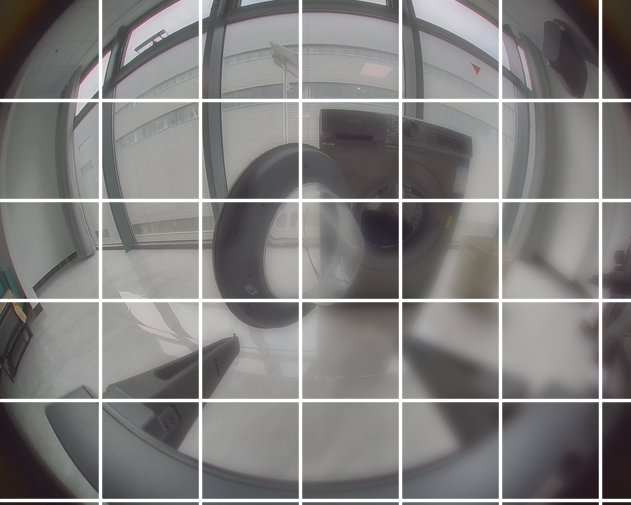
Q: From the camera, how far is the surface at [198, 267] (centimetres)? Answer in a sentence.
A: From the viewpoint of this photo, the surface at [198, 267] is 114.0 cm away.
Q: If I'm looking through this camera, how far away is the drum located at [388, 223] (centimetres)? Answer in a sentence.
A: The camera sees the drum located at [388, 223] at a depth of 76.1 cm.
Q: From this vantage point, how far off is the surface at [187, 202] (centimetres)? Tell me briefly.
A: The scene depth at the surface at [187, 202] is 129.5 cm.
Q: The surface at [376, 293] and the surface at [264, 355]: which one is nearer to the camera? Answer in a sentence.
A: In the comparison between the surface at [376, 293] and the surface at [264, 355], the closer to the camera is the surface at [264, 355].
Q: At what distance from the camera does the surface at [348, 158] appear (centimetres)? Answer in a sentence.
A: The surface at [348, 158] has a depth from the camera of 50.2 cm.
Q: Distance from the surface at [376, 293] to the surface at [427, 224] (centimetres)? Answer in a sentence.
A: Between the surface at [427, 224] and the surface at [376, 293], the distance is 38.2 cm.
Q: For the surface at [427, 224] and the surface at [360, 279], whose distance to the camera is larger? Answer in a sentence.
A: Measured from the camera, the farther of the surface at [427, 224] and the surface at [360, 279] is the surface at [360, 279].
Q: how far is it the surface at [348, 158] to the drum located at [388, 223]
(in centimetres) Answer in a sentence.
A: The actual distance between the surface at [348, 158] and the drum located at [388, 223] is close to 38.8 cm.
